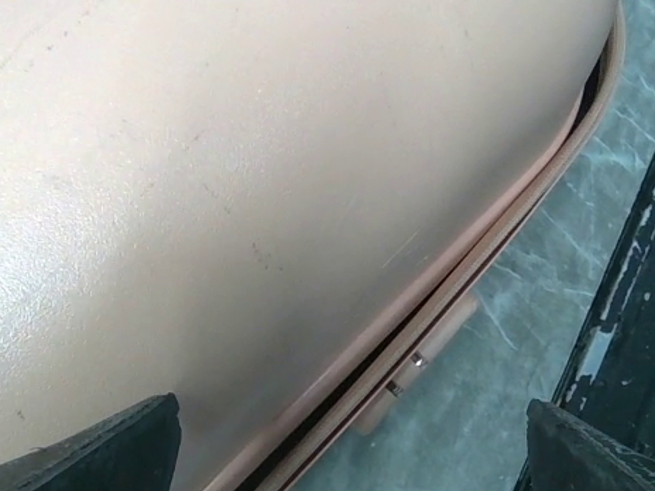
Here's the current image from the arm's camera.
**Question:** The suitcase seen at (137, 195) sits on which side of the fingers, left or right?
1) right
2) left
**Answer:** 2)

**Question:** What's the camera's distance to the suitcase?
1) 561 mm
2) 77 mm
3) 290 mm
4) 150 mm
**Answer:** 4)

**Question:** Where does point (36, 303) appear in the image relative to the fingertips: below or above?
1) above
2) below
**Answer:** 1)

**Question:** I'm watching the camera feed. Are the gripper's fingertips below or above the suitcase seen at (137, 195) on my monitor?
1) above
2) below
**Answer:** 2)

